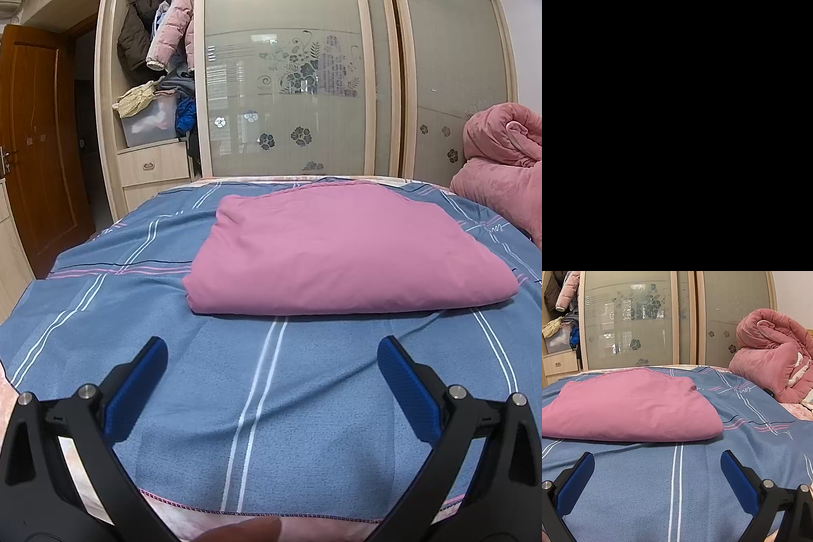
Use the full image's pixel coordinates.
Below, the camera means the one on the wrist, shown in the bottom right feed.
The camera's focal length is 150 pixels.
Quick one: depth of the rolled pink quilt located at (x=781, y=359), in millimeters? About 634 mm
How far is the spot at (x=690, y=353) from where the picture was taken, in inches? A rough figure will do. About 48 in
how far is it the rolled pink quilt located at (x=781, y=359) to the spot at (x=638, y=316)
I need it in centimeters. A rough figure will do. About 103 cm
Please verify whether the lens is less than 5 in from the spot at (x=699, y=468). No
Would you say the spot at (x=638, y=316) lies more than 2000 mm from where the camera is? No
